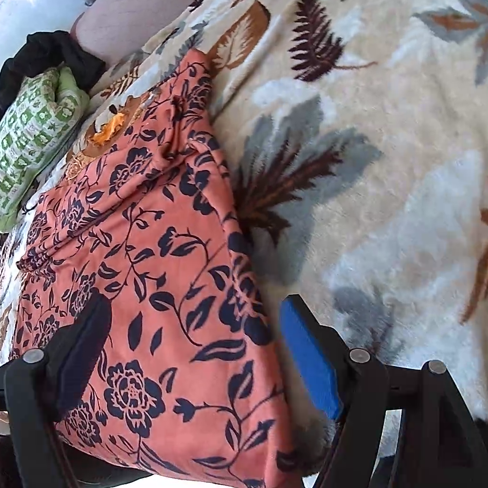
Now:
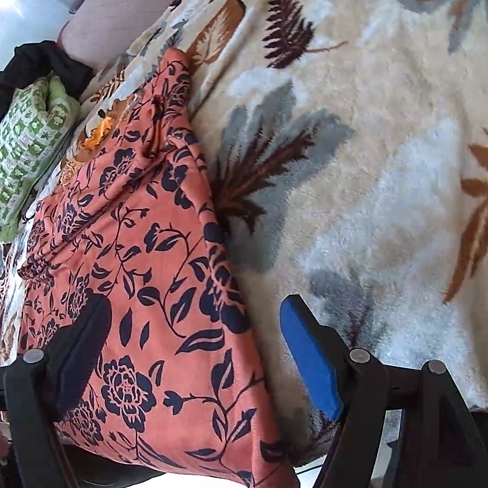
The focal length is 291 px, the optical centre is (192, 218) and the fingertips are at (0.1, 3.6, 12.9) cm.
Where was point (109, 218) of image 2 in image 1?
[120, 217]
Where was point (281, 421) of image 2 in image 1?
[298, 432]
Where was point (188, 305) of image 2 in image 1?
[206, 313]
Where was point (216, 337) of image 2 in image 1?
[236, 347]
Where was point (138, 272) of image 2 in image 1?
[151, 275]
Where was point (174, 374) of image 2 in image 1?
[188, 381]
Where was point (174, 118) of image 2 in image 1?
[195, 121]
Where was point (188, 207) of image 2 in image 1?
[208, 213]
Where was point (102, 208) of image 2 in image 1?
[113, 206]
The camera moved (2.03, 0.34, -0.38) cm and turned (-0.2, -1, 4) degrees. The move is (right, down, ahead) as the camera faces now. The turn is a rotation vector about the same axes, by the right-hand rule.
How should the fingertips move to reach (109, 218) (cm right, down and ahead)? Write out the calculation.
Match in image 1: (120, 217)
Lens distortion: too large to triangulate
Depth ~ 31.8 cm
Right of the camera ~ -9.4 cm
Down from the camera ~ -0.1 cm
Offset = (right, down, depth) - fingertips = (-9.4, -0.1, 31.8) - (0.1, 3.6, 12.9) = (-9.5, -3.7, 18.9) cm
Between the fingers? no
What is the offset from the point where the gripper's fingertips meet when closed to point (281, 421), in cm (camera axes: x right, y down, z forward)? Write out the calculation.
Match in image 1: (298, 432)
Lens distortion: too large to triangulate
Depth ~ 12.8 cm
Right of the camera ~ 5.0 cm
Down from the camera ~ 11.4 cm
Offset = (right, down, depth) - fingertips = (5.0, 11.4, 12.8) - (0.1, 3.6, 12.9) = (4.9, 7.8, -0.1) cm
Between the fingers? no
